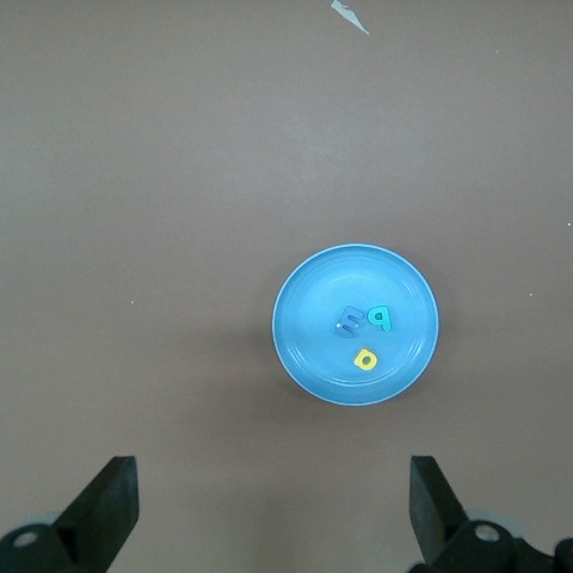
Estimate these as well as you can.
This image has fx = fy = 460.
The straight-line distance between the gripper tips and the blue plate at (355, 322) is 41.0 cm.
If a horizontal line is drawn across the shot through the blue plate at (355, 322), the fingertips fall below it.
